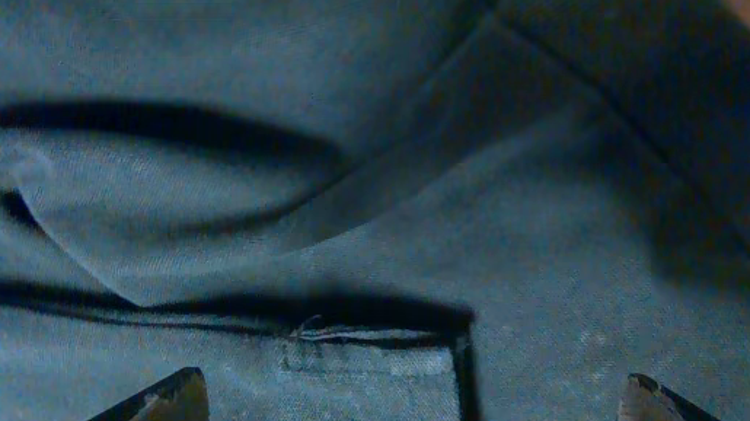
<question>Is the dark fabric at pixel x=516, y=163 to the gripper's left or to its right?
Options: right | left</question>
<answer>right</answer>
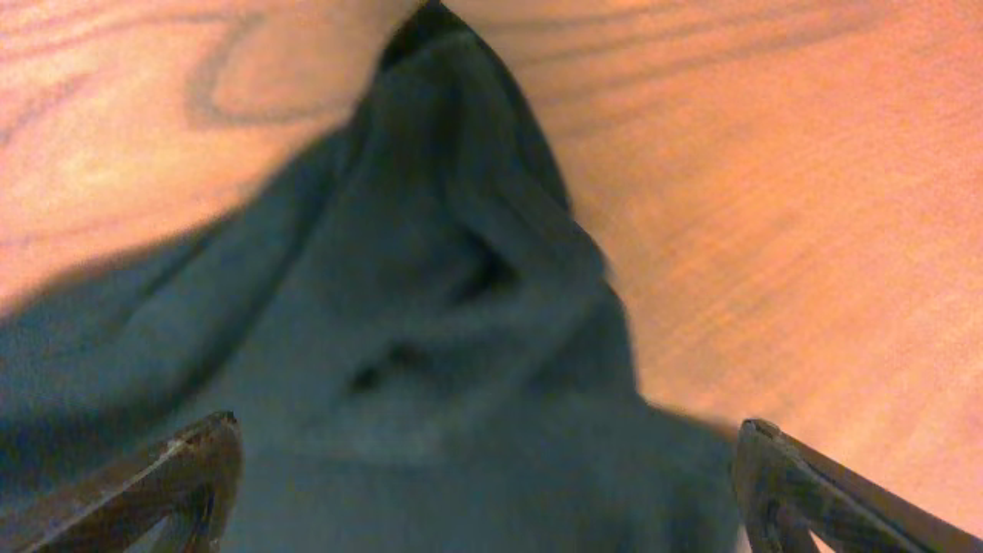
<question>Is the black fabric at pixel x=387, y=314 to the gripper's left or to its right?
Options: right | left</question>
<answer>left</answer>
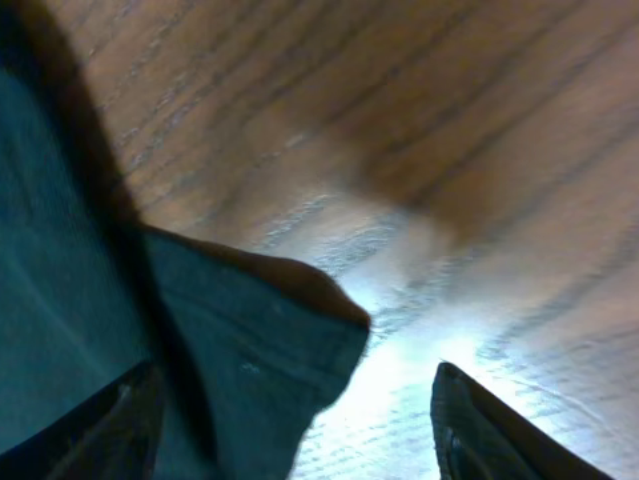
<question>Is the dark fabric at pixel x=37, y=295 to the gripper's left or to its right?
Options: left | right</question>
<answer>left</answer>
